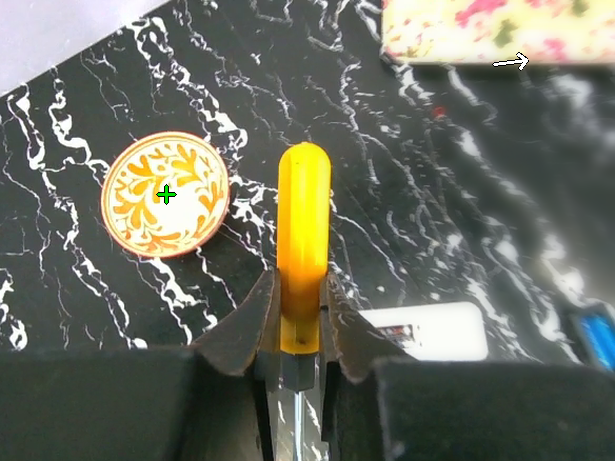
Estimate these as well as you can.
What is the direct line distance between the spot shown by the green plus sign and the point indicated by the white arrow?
Approximately 0.386 meters

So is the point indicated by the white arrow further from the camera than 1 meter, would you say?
No

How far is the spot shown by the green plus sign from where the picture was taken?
Approximately 0.398 meters

